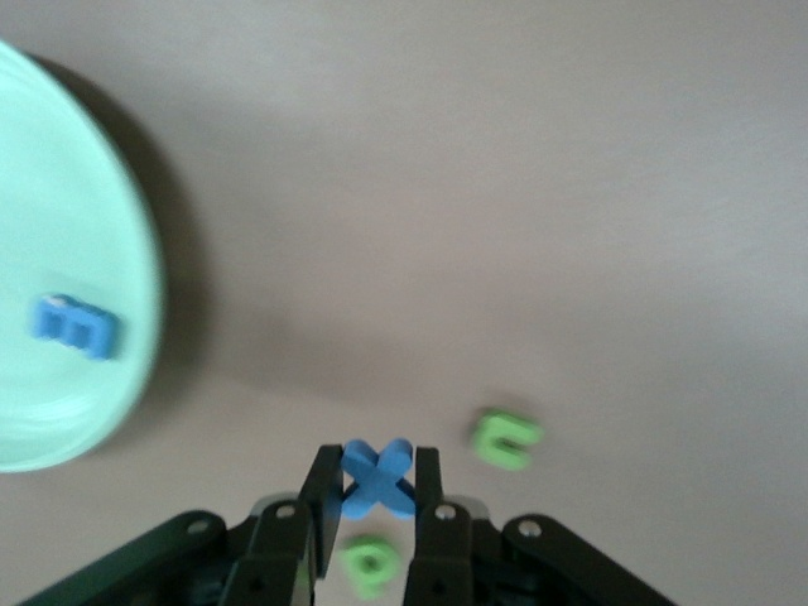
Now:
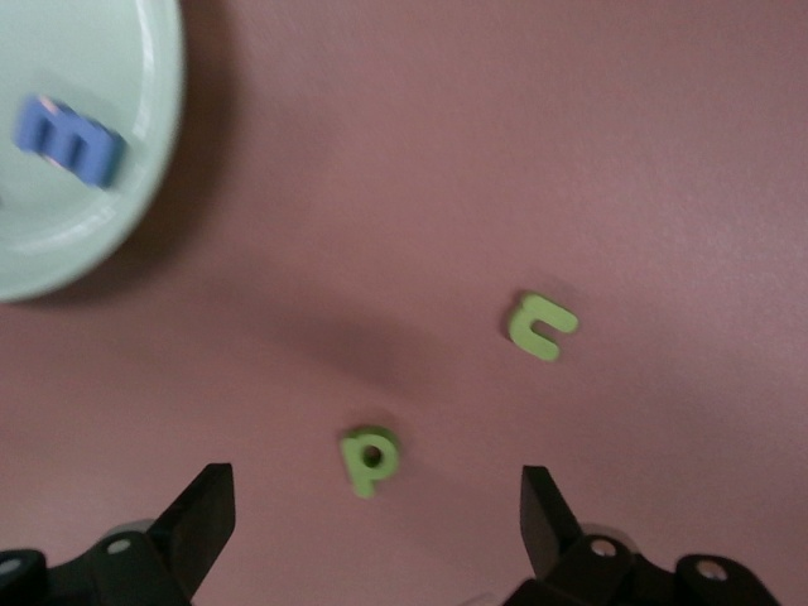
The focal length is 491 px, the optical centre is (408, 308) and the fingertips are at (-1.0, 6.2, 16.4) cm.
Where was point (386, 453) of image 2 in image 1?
[380, 559]
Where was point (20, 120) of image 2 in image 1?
[34, 317]
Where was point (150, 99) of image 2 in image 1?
[136, 284]
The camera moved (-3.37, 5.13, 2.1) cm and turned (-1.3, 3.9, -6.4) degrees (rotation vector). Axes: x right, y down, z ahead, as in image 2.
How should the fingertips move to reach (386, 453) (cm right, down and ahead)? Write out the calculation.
Match in image 1: (380, 559)
Lens distortion: small
Corrected for the turn = (380, 559) rotated by (1.3, -3.9, 6.4) degrees = (320, 541)
Parallax in y = 541 - 453 = 88 px
Pixels from centre = 541 - 308 = 233 px
Depth = (focal length * move down - pixels from centre * move ahead) / parallax = (491 * 5.13 - 233 * 2.1) / 88 = (2518.83 - 489.3) / 88 = 2029.53 / 88 = 23.1 cm
Right of the camera = (x - centre x) * depth / focal length = (386 - 408) * 23.1 / 491 = -1.0 cm
Down from the camera = (y - centre y) * depth / focal length = (453 - 308) * 23.1 / 491 = 6.8 cm
From the fingertips = (right, down, depth) - fingertips = (-1.0, 6.8, 23.1) - (-1.0, 6.2, 16.4) = (0.0, 0.6, 6.7) cm
Between the fingers? no
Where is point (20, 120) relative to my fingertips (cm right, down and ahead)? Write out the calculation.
Match in image 1: (34, 317)
Lens distortion: small
Corrected for the turn = (34, 317) rotated by (1.3, -3.9, 6.4) degrees = (-20, 260)
Parallax in y = 260 - 120 = 140 px
Pixels from centre = 260 - 308 = -48 px
Depth = (focal length * move down - pixels from centre * move ahead) / parallax = (491 * 5.13 - (-48) * 2.1) / 140 = (2518.83 - (-100.8)) / 140 = 2619.63 / 140 = 18.7 cm
Right of the camera = (x - centre x) * depth / focal length = (20 - 408) * 18.7 / 491 = -14.8 cm
Down from the camera = (y - centre y) * depth / focal length = (120 - 308) * 18.7 / 491 = -7.2 cm
From the fingertips = (right, down, depth) - fingertips = (-14.8, -7.2, 18.7) - (-1.0, 6.2, 16.4) = (-13.8, -13.4, 2.3) cm
Between the fingers? no
